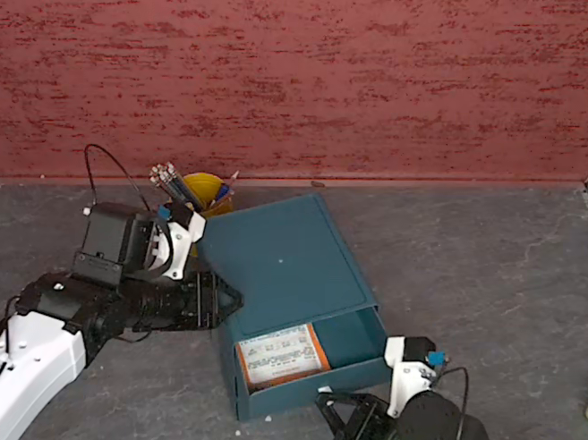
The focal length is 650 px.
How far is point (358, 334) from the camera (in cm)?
84.4
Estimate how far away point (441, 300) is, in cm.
107.0
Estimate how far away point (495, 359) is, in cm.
100.7
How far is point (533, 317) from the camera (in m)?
1.05
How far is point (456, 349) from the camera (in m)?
1.01
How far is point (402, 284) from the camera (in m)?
1.10
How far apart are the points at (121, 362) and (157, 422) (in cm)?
11.9
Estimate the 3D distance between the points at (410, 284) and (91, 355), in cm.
64.9
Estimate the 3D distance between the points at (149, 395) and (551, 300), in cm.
67.2
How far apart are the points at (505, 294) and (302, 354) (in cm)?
44.5
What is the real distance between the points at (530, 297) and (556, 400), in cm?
18.3
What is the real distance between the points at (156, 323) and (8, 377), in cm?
21.1
